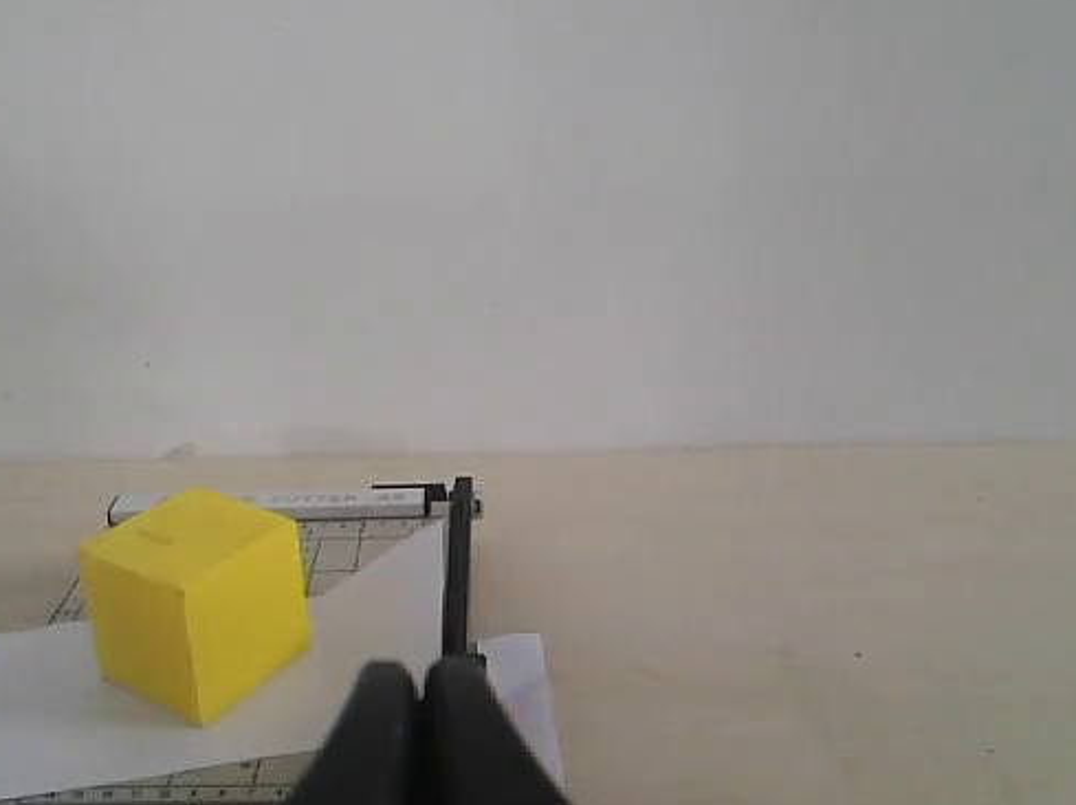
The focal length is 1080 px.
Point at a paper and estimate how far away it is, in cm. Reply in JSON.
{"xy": [42, 724], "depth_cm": 41.8}
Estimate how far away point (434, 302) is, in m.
0.66
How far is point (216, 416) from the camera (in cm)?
71.2
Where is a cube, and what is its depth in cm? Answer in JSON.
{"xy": [194, 586], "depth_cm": 39.3}
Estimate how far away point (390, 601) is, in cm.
46.2
